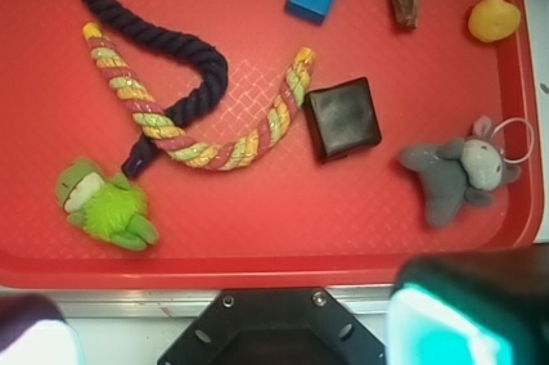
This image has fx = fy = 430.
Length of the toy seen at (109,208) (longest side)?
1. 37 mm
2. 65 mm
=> 2
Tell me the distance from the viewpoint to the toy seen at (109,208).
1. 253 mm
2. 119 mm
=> 1
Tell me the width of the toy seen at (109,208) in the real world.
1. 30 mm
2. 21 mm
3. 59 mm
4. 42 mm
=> 4
